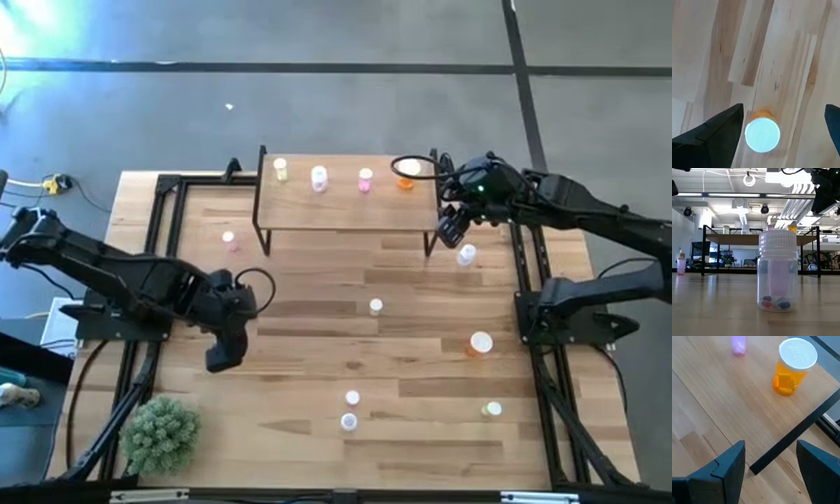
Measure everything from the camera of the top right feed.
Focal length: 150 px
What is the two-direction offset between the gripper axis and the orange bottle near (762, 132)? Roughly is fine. 0.02 m to the left; 0.07 m down.
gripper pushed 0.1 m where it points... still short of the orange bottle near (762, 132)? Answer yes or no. No.
